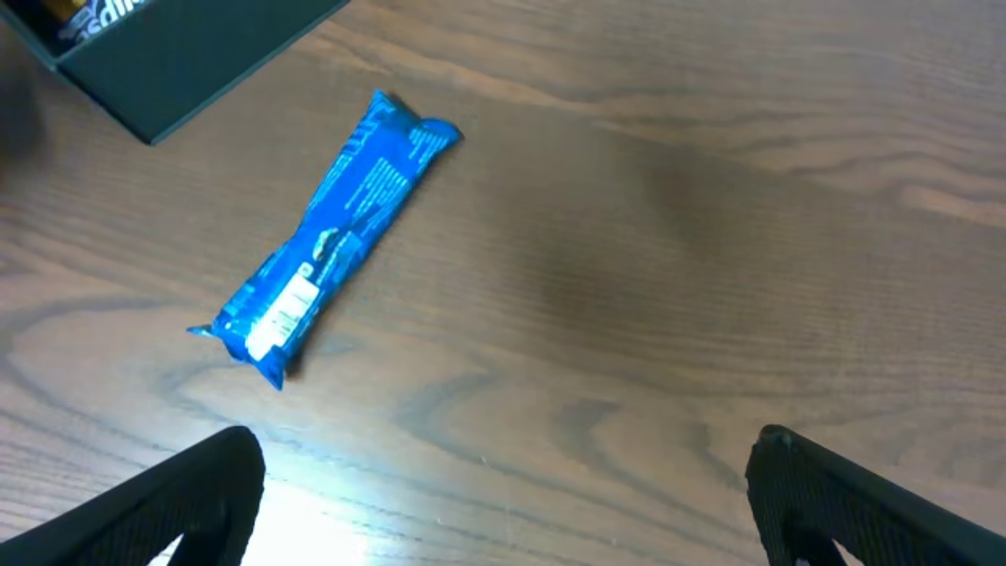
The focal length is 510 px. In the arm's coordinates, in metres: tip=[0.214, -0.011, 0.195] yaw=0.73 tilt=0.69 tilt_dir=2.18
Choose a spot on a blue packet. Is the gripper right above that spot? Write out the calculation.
Blue packet: at (263, 321)
Spot straight below the gripper: (464, 432)
Offset right in the image ~ -0.107 m
Offset up in the image ~ 0.057 m
Image right, in the arm's axes = (cos(yaw), sin(yaw)) = (cos(0.73), sin(0.73)) = (0.745, 0.667)
Image up, in the arm's axes = (-sin(yaw), cos(yaw)) = (-0.667, 0.745)
Move = offset right * image right + offset up * image up = -0.107 * (0.745, 0.667) + 0.057 * (-0.667, 0.745) = (-0.118, -0.029) m
Goal = tip + move = (0.214, -0.011) + (-0.118, -0.029) = (0.096, -0.040) m
Length of the move = sqrt((-0.118)**2 + (-0.029)**2) = 0.122 m
Lined up (within 0.02 m)? 0.122 >= 0.02, so no
